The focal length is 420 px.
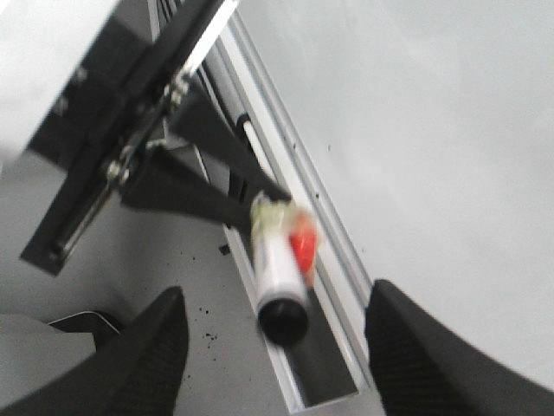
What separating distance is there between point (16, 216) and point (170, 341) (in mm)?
1354

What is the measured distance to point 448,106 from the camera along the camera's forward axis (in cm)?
18.8

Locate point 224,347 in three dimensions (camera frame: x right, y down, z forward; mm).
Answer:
(-149, 396, 1139)

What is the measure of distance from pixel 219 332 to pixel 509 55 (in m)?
1.11

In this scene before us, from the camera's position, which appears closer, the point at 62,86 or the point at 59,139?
the point at 62,86

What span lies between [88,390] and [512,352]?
0.18 meters

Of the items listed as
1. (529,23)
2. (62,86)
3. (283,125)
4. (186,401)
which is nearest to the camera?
(62,86)

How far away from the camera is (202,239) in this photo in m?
1.27

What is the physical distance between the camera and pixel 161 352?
8.8 centimetres

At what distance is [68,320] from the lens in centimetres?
98.8

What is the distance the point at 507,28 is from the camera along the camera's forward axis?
0.15 metres

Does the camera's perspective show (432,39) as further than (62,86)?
Yes

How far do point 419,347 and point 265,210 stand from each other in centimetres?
10.7

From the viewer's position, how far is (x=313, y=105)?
12.04 inches

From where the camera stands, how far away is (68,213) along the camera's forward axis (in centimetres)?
17.9

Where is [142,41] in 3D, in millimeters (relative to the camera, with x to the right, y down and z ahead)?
(-55, -63, 170)

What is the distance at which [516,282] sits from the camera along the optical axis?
0.18m

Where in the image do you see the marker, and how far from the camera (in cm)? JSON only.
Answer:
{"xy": [278, 277], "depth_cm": 12.3}
